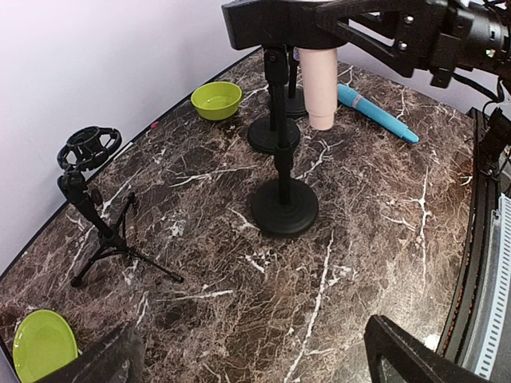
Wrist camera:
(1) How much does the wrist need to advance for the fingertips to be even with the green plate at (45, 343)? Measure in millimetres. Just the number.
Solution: 123
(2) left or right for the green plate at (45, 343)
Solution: left
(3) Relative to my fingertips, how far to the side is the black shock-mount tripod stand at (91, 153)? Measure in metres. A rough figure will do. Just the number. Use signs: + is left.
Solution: +0.21
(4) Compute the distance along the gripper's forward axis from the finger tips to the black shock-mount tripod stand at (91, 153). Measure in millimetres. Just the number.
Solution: 242
